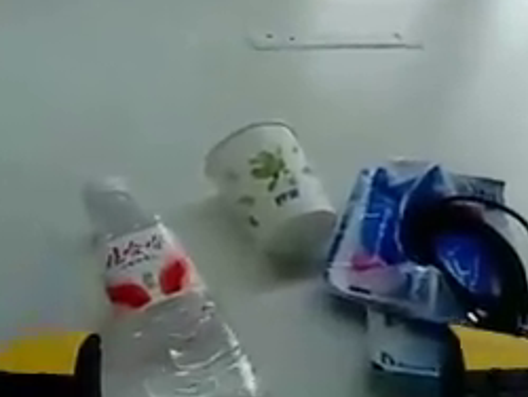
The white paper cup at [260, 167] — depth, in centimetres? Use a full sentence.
The estimated depth of the white paper cup at [260, 167] from the camera is 28.5 cm.

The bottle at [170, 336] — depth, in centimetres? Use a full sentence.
The estimated depth of the bottle at [170, 336] from the camera is 19.2 cm.

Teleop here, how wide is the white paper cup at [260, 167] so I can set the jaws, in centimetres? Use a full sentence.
The width across the white paper cup at [260, 167] works out to 5.5 cm.

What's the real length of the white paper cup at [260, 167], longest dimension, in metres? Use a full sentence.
Taking its longest dimension, the white paper cup at [260, 167] measures about 0.098 m.

